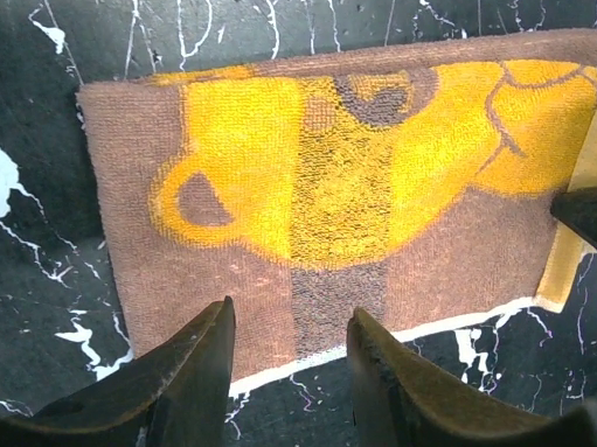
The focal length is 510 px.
**How far away from the fingertips is the towel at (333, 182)?**
74 mm

